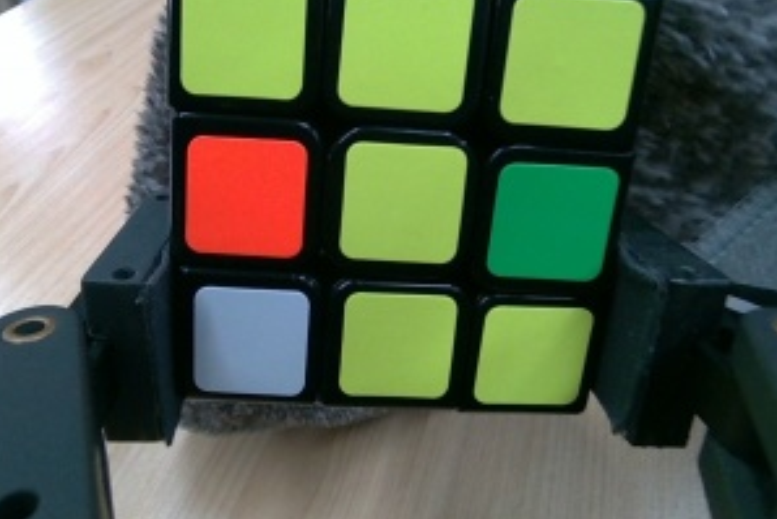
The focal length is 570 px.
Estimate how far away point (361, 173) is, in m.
0.080
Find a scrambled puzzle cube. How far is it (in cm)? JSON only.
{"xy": [405, 95], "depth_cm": 7.7}
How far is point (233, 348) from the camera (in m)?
0.087
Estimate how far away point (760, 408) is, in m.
0.060
